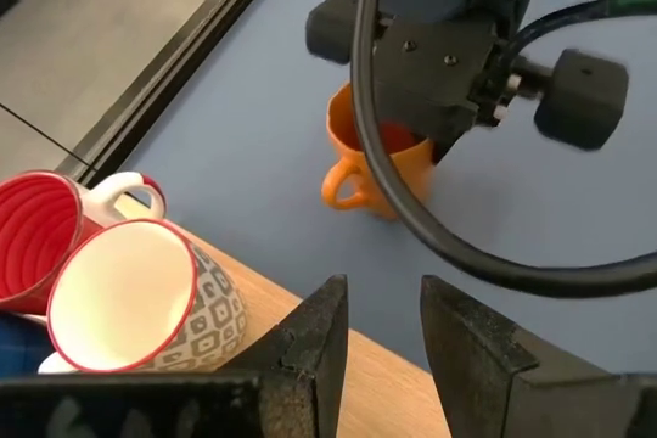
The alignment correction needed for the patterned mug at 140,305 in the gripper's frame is 0.131 meters left and 0.068 meters down.
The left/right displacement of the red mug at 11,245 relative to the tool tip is 0.247 meters left.
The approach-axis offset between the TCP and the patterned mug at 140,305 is 0.100 meters.
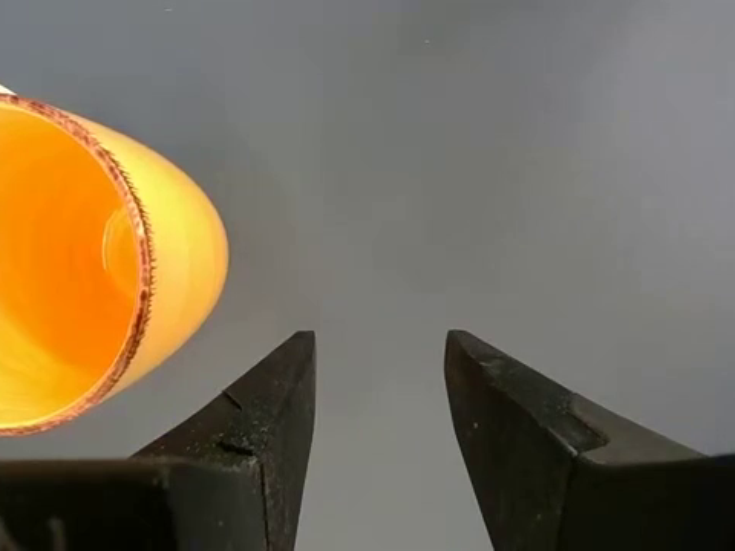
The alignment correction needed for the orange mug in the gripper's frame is 0.127 meters left and 0.001 meters up.
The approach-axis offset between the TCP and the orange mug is 0.064 meters.
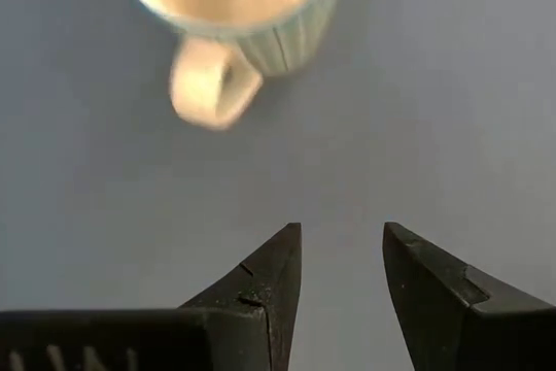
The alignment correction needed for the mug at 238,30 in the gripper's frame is 0.039 meters left and 0.066 meters up.
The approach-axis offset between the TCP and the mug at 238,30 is 0.031 meters.
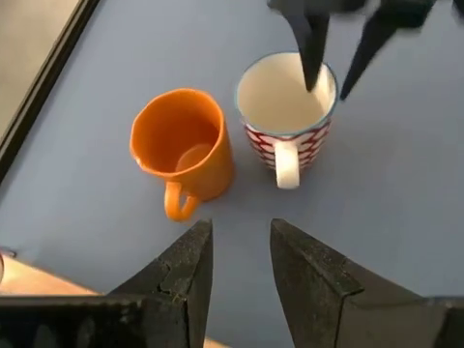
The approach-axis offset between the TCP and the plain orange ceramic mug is 0.249 meters.
